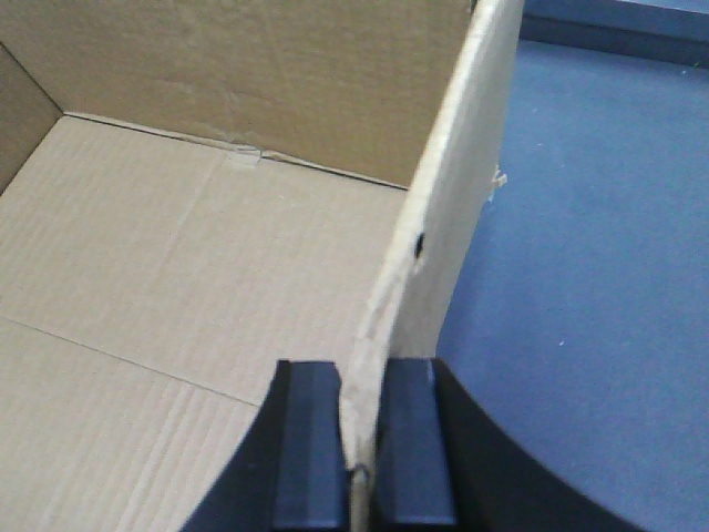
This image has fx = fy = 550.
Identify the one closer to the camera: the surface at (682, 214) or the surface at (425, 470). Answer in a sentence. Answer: Depth-wise, of the surface at (682, 214) and the surface at (425, 470), the nearer is the surface at (425, 470).
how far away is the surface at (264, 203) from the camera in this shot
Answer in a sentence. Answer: The estimated depth of the surface at (264, 203) from the camera is 0.347m.
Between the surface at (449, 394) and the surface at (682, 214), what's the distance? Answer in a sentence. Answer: Measured in 3D, the distance from the surface at (449, 394) to the surface at (682, 214) is 0.599m.
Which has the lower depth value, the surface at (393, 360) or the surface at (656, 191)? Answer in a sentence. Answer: Weighing the surface at (393, 360) against the surface at (656, 191) for camera distance, the nearer is the surface at (393, 360).
